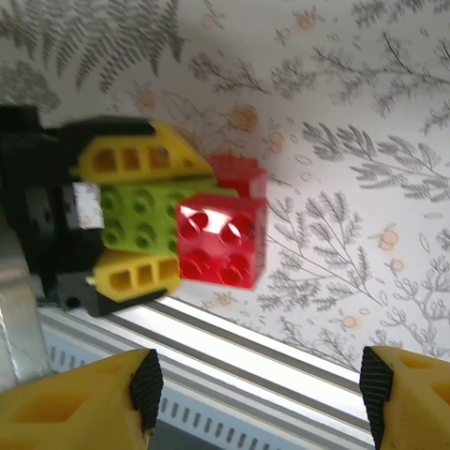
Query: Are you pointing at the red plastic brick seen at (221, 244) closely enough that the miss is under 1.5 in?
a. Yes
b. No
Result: a. Yes
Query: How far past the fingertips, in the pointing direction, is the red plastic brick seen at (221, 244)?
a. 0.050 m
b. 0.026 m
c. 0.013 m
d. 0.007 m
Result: a. 0.050 m
